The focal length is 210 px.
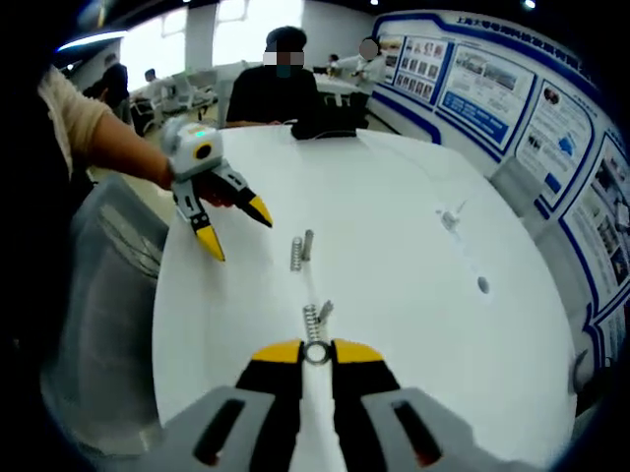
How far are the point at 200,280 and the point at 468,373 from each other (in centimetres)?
44.3

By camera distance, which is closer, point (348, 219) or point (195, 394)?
point (195, 394)

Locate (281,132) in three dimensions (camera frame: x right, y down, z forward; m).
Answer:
(-0.123, -0.365, 0.606)

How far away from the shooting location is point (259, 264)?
29.9 cm

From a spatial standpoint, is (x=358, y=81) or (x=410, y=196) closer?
(x=410, y=196)

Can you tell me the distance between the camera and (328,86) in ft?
5.16

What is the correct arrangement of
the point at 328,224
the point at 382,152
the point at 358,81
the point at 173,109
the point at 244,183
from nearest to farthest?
the point at 244,183, the point at 328,224, the point at 382,152, the point at 358,81, the point at 173,109

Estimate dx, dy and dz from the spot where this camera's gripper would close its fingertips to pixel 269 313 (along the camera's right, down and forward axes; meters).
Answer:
(-0.068, 0.030, 0.129)

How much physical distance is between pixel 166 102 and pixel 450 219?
4.31 metres

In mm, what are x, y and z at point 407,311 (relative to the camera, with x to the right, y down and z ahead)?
(134, 103, 282)

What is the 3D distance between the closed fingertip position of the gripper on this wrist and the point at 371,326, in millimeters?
161

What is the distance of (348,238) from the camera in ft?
1.16

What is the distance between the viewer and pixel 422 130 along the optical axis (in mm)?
2330

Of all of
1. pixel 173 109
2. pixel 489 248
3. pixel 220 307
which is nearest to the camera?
pixel 220 307

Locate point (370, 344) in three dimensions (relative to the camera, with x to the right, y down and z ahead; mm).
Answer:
(69, 135, 246)

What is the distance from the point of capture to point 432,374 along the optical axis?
0.22 m

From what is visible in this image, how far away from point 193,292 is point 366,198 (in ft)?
1.23

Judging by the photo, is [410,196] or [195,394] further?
[410,196]

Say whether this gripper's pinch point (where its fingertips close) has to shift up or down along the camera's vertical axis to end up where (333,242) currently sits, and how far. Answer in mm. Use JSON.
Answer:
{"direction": "up", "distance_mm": 63}

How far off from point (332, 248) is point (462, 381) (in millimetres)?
315

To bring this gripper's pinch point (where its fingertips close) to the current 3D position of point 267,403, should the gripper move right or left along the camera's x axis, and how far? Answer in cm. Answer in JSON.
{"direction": "left", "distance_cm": 2.0}

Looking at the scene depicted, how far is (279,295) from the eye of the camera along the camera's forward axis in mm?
273

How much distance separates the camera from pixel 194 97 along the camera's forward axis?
166.5 centimetres

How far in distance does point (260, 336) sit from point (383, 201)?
0.36 m

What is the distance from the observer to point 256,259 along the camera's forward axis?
303 mm

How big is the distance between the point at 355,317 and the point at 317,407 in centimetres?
13.3

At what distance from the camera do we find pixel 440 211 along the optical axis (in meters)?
0.46
